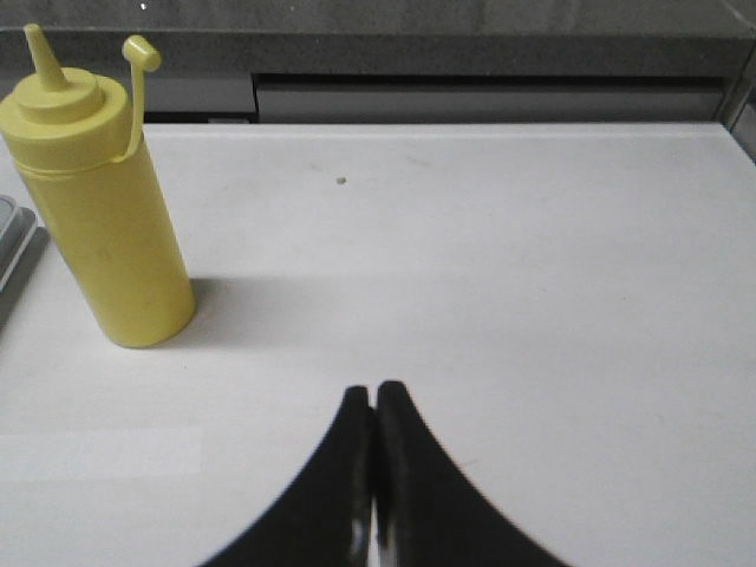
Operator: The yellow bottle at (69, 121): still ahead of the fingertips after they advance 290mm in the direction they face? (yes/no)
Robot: no
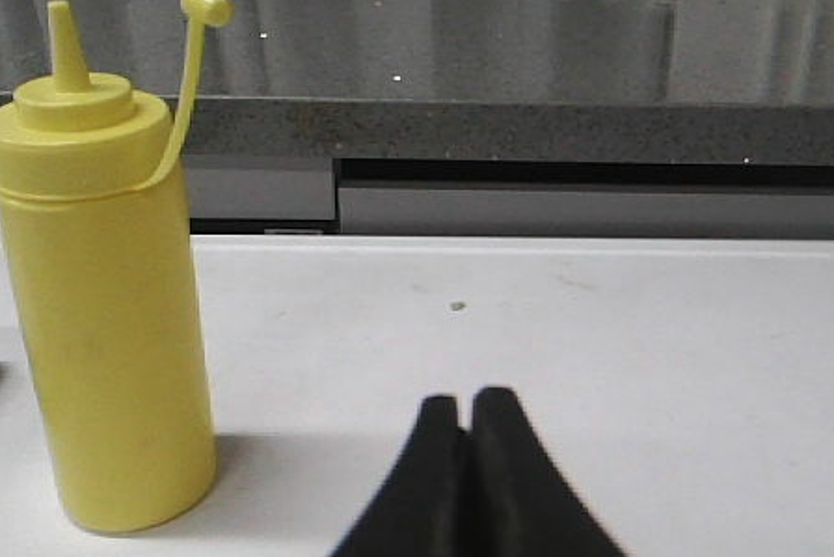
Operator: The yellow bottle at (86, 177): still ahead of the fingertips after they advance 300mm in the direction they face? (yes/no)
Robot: no
